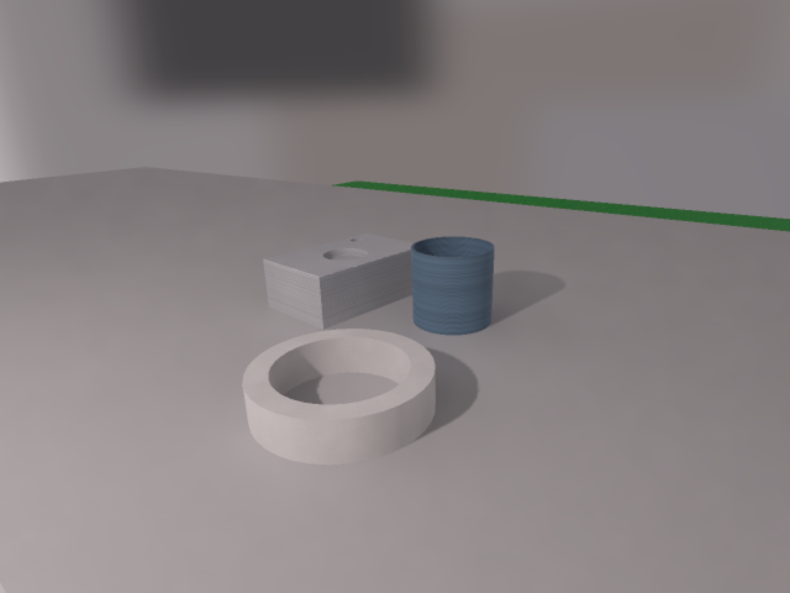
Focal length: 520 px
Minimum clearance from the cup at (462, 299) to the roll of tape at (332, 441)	6 cm
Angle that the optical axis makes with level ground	20°
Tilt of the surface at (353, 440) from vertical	0°
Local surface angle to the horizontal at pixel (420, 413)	90°
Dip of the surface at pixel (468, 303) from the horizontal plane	89°
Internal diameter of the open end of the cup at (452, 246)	6 cm
